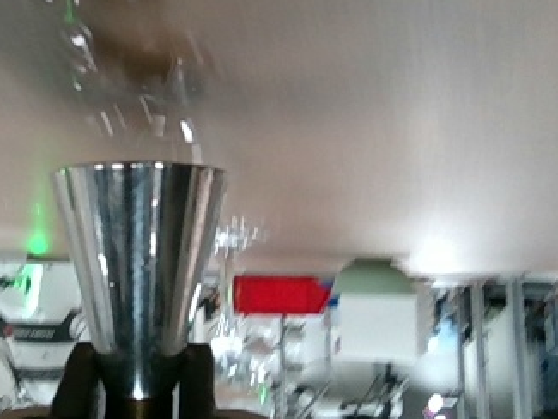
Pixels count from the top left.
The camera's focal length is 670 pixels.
**the depth at the jigger seen at (138, 273), in centimeters?**
13 centimeters.

**Tell me the distance between the surface at (248, 100) and the jigger seen at (138, 273). (in centimeters)**
5 centimeters.

**Can you tell how far the surface at (248, 100) is from the camera, in centimeters?**
15 centimeters.

**Would the surface at (4, 21) be more than 7 centimeters from the camera in this shot?**
Yes.

